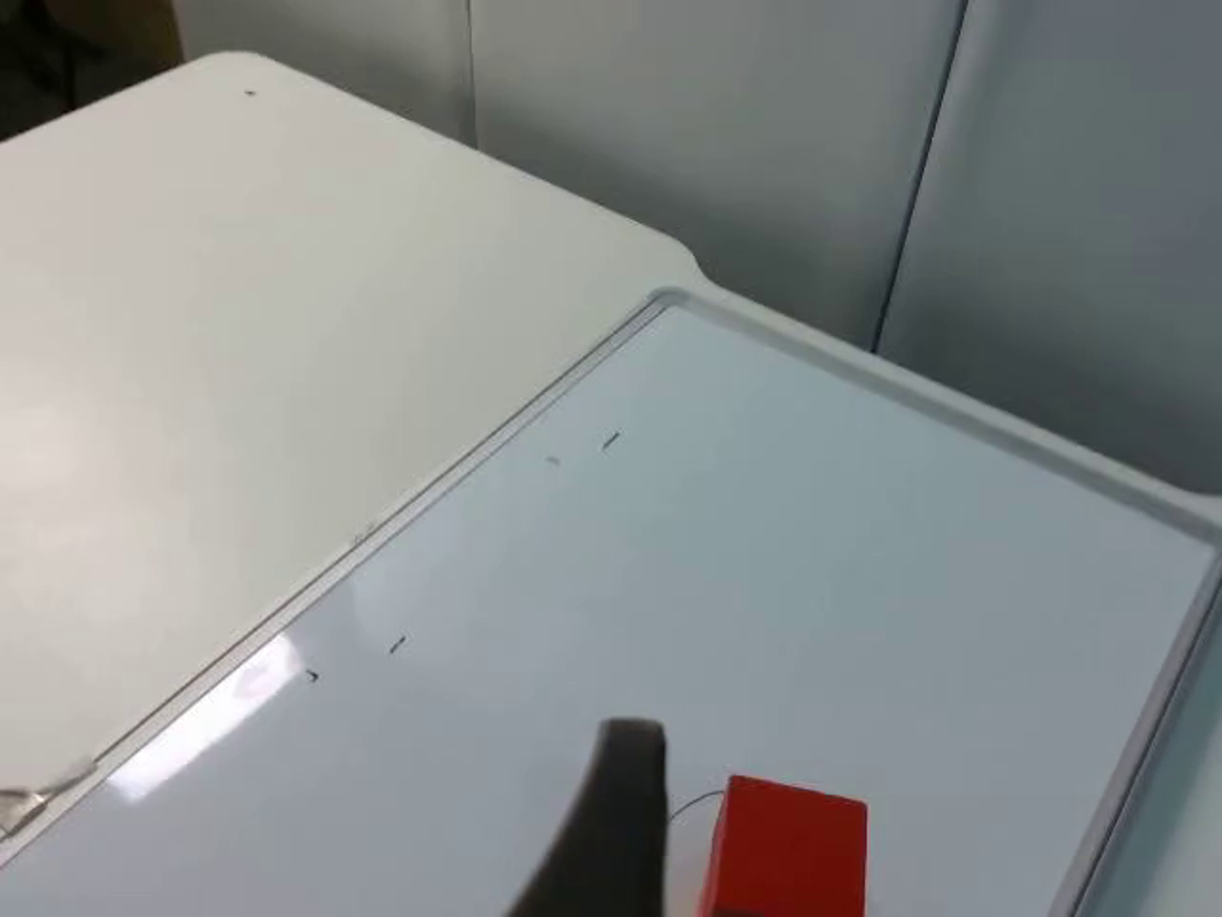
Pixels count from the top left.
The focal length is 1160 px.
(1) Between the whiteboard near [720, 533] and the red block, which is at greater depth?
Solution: Of the whiteboard near [720, 533] and the red block, the one with the larger depth is the whiteboard.
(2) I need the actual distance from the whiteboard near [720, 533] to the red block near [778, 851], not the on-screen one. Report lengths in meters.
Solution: distance from the whiteboard near [720, 533] to the red block near [778, 851] is roughly 0.260 meters
